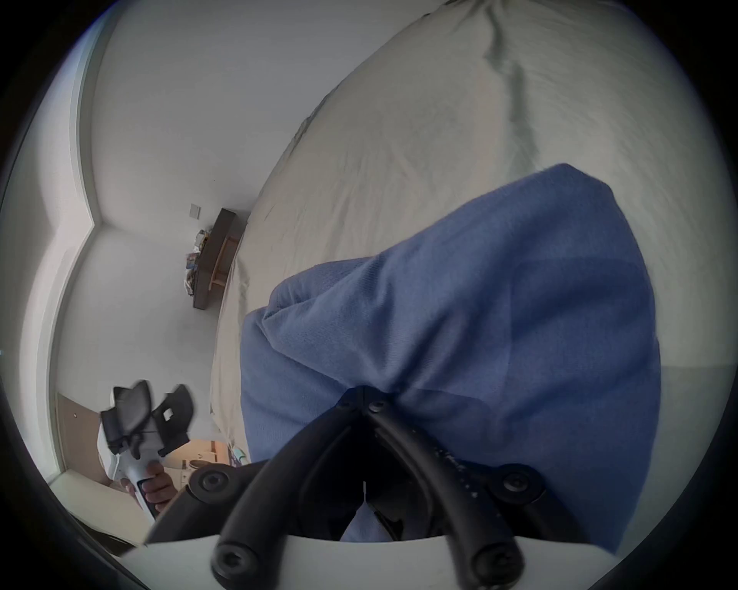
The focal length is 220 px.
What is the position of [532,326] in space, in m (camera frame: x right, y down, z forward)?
(0.061, 0.012, 0.067)

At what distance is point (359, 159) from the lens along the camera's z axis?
0.21m

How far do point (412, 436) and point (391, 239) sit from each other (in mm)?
112

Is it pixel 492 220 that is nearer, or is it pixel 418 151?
pixel 492 220

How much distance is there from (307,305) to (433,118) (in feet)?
0.59

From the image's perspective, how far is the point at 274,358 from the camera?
0.15 metres

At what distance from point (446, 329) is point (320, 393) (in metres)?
0.08

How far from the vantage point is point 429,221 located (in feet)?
0.39

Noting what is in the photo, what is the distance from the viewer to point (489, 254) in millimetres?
75

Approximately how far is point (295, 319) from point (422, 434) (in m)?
0.10

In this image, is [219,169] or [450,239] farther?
[219,169]

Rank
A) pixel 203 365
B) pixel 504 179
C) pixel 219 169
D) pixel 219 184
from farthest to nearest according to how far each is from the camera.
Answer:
pixel 203 365, pixel 219 184, pixel 219 169, pixel 504 179

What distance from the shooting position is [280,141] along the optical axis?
1075 millimetres

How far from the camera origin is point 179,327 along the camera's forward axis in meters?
1.66

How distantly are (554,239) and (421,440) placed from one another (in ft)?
0.29

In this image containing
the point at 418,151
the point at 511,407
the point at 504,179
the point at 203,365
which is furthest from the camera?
the point at 203,365

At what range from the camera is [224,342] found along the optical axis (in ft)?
2.06

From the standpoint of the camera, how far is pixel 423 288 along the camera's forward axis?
0.304ft

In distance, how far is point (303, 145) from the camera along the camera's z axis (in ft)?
1.96

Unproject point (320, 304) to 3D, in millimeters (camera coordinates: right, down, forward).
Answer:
(-28, 5, 124)

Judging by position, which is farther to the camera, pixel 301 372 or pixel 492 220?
pixel 301 372

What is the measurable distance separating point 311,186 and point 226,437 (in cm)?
54.3

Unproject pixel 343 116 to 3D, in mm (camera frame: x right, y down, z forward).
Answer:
(-56, -383, 364)
